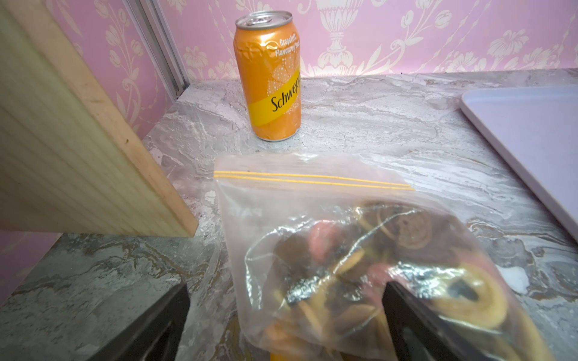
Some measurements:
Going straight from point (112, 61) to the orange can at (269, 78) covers 27.6 centimetres.
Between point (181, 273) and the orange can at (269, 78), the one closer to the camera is point (181, 273).
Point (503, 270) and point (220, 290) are 20.6 centimetres apart.
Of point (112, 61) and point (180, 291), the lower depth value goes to point (180, 291).
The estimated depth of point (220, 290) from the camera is 15.1 centimetres.
